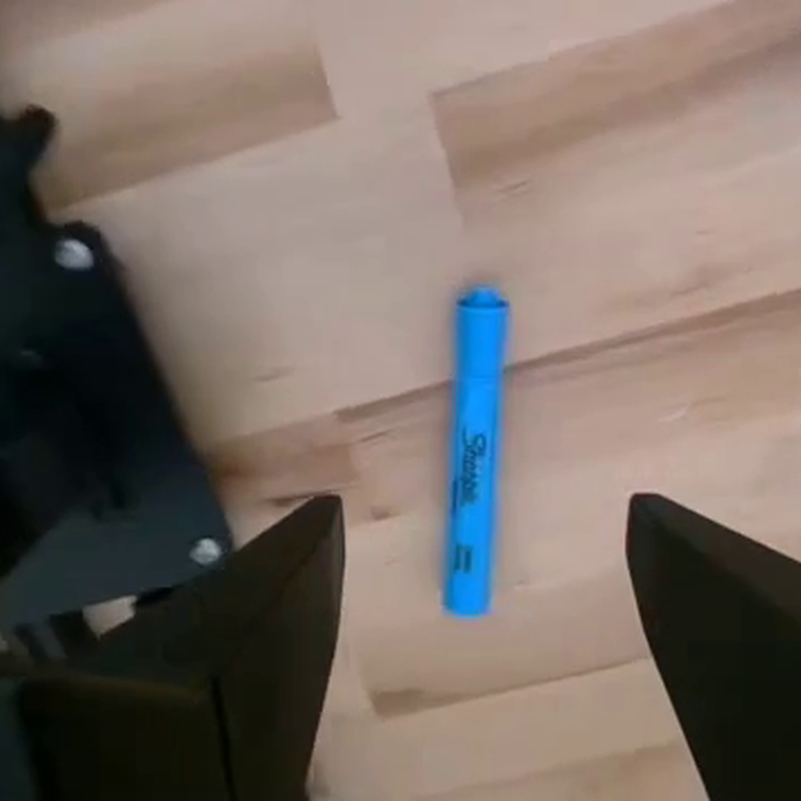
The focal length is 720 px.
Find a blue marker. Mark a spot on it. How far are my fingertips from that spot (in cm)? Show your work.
Where the fingertips would meet: at (493, 533), depth: about 11.0 cm
Blue marker: at (470, 452), depth: about 25.5 cm
Forward = object depth - fingertip depth = 25.5 - 11.0 = 14.5 cm
Right of the fingertips: about 0.5 cm
Down from the fingertips: about -0.3 cm
Straight-line distance = sqrt(forward^2 + right^2 + down^2) = sqrt(14.5^2 + 0.5^2 + (-0.3)^2) = 14.5 cm
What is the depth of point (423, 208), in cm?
24.2
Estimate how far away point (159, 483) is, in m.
0.249
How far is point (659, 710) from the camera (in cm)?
31.6
